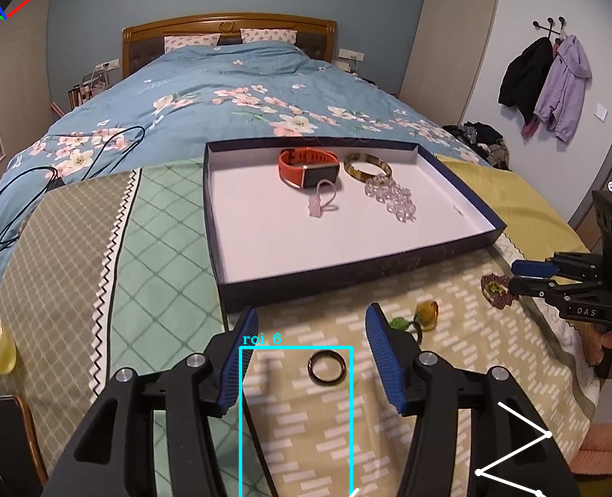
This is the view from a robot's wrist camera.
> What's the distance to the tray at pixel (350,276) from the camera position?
17.1 centimetres
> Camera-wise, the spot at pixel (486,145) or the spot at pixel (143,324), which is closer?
The spot at pixel (143,324)
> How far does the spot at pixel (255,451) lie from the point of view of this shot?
10.0 centimetres
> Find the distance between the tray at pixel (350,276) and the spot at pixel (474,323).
11.7 centimetres
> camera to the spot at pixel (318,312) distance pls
16.6 centimetres
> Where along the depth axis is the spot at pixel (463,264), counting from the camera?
21.9 centimetres
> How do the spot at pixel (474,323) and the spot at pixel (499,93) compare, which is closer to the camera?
The spot at pixel (474,323)
